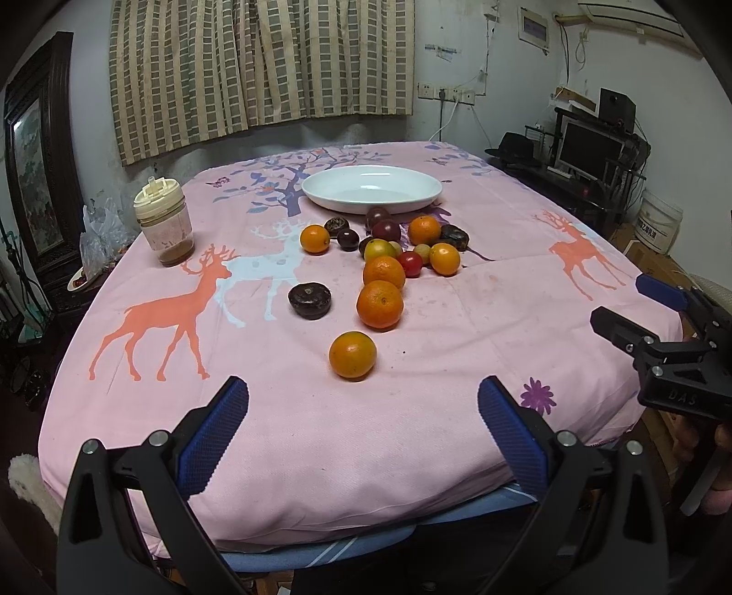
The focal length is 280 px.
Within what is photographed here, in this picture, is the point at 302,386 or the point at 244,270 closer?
the point at 302,386

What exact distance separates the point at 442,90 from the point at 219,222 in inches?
52.92

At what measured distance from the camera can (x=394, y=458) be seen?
16.0cm

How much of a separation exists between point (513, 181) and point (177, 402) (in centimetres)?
79.3

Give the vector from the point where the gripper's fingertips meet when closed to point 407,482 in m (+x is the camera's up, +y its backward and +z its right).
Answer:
(-0.081, -0.021, 0.029)

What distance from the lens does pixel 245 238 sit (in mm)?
399

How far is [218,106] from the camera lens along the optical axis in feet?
2.826

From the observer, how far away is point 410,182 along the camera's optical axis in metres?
0.546

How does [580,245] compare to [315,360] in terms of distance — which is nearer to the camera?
[315,360]

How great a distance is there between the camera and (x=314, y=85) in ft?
3.070

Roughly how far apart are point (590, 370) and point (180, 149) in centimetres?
158.0

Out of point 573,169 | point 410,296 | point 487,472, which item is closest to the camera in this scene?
point 487,472

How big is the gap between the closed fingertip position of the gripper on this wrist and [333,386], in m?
0.090

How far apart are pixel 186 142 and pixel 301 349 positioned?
1.304 m

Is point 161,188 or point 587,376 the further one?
point 161,188

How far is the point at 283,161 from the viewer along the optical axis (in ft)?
2.419

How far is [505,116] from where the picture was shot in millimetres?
1224

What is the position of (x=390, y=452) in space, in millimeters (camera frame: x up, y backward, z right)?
(-98, -164, 18)

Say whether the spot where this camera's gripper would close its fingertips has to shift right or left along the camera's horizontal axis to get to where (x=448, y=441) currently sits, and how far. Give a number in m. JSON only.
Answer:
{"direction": "right", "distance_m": 0.058}

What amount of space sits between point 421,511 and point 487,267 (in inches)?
11.22

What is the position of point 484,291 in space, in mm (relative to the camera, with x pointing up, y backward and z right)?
(11, -298, 138)

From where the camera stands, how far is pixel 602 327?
0.423 feet

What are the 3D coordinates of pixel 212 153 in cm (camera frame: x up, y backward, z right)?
(71.2, -107.8, -72.0)

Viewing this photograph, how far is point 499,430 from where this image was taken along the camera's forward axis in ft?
0.283

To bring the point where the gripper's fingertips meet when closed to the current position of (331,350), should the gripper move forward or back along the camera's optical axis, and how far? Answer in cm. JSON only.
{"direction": "forward", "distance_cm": 8.2}

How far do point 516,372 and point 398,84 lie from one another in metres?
1.290

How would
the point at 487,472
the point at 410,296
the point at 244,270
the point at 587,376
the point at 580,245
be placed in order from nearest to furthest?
the point at 487,472, the point at 587,376, the point at 410,296, the point at 244,270, the point at 580,245
